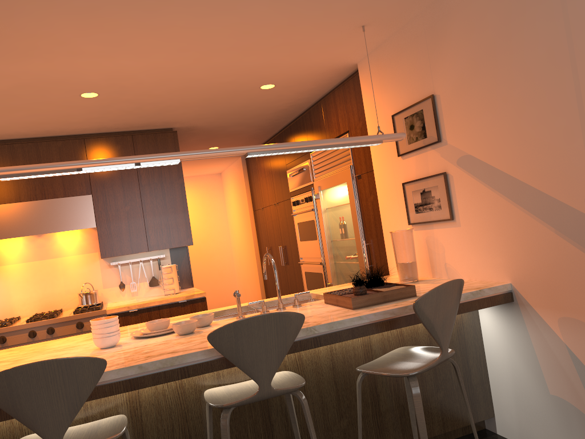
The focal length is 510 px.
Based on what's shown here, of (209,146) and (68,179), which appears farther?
(209,146)

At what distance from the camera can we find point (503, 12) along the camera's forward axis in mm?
2528

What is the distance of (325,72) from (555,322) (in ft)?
8.39

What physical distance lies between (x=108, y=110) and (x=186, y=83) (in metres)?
0.84

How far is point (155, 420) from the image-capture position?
7.80 ft

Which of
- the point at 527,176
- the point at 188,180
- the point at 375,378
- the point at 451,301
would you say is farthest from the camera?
the point at 188,180

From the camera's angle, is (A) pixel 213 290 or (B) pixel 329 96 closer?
(B) pixel 329 96

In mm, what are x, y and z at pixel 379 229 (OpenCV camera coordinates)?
(702, 81, 4080)

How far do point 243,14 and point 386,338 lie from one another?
1.96m

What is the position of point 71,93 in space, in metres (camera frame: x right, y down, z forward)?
(-1.61, -0.92, 3.69)

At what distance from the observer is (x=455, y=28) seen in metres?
2.88

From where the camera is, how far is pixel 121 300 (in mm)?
5171

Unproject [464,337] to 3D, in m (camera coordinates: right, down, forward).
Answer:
(1.00, 0.69, 2.96)

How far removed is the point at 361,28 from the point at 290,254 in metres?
3.45

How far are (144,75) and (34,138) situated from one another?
6.14ft

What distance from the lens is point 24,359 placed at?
2605 millimetres

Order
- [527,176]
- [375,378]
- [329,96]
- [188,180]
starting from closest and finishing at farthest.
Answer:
[527,176] < [375,378] < [329,96] < [188,180]

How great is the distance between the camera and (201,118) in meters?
4.96

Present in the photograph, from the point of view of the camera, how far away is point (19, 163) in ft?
15.4

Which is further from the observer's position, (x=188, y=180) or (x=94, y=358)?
(x=188, y=180)

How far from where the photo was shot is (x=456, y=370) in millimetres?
2416

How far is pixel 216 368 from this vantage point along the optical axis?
2.19m

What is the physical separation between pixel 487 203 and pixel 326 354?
1216mm
